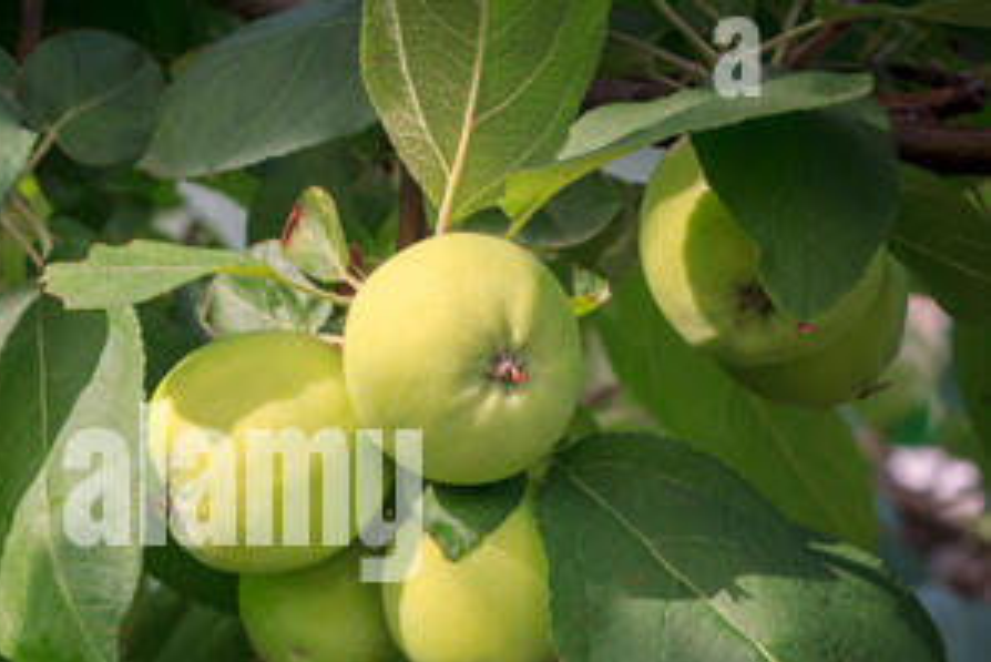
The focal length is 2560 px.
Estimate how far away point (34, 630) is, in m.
0.437
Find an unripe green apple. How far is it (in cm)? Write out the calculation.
Position in the image: (463, 354)
Edge pixels: (397, 254), (537, 460)
Apparent size = √((537 - 397)² + (460 - 254)²) = 249 px
Real size ≈ 4.1 cm
Depth = focal length · real size / apparent size = 2560 · 4.1 / 249 = 42.2 cm
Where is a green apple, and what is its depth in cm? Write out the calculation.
Position in the image: (726, 274)
Edge pixels: (643, 204), (823, 350)
Apparent size = √((823 - 643)² + (350 - 204)²) = 232 px
Real size ≈ 4.2 cm
Depth = focal length · real size / apparent size = 2560 · 4.2 / 232 = 46.3 cm
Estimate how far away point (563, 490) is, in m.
0.447
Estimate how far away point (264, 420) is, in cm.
42.7
